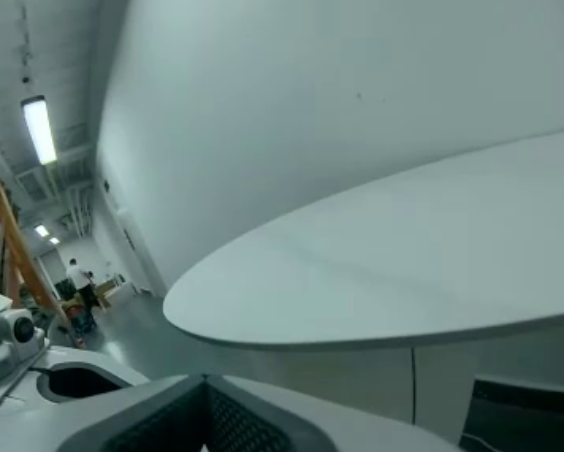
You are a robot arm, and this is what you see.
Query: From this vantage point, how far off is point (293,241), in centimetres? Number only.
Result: 37.4
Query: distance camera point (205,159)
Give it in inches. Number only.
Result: 44.2
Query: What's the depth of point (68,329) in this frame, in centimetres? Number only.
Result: 139.0
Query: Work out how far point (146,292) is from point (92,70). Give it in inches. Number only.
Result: 132.8
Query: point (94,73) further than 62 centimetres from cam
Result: Yes.
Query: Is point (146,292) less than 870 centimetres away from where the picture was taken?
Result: Yes.
